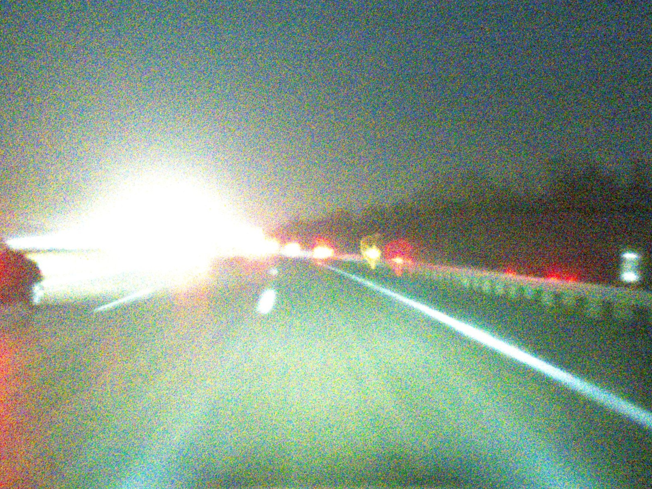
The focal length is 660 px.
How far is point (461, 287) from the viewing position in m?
24.9

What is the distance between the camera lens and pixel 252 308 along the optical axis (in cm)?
1566

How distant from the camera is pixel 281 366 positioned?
819 centimetres

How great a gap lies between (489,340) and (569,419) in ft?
16.1

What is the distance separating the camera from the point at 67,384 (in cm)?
713

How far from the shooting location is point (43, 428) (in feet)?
18.2

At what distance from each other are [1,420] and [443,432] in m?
3.82

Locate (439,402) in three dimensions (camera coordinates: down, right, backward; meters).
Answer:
(1.47, 1.11, -6.47)

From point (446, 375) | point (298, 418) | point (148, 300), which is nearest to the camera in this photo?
point (298, 418)

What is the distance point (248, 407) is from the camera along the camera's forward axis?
6.26 metres

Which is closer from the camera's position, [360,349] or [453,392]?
[453,392]

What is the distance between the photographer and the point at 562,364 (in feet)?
27.3

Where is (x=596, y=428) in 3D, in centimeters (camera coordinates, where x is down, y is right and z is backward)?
(148, 229, -562)

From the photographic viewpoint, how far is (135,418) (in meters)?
5.80

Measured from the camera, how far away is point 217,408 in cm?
623

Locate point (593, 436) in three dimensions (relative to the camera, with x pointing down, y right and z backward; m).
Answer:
(1.48, 2.17, -5.38)

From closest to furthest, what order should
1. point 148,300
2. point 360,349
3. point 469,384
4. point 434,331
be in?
point 469,384 < point 360,349 < point 434,331 < point 148,300

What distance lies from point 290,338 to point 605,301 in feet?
31.9

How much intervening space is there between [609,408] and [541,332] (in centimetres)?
530

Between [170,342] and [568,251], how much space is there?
61.7m

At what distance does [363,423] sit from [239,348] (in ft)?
13.4

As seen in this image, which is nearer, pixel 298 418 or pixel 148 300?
pixel 298 418

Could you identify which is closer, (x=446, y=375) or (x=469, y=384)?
(x=469, y=384)
